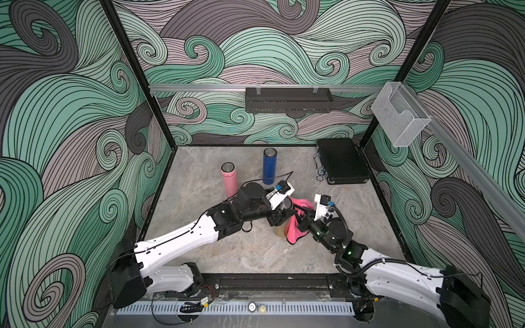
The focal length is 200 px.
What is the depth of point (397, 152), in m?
0.971
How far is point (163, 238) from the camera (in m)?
0.453
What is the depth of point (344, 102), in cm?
106.5
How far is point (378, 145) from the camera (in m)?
1.112
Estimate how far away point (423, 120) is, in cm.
76.9
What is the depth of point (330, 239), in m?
0.597
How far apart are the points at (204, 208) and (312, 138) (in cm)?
75.6
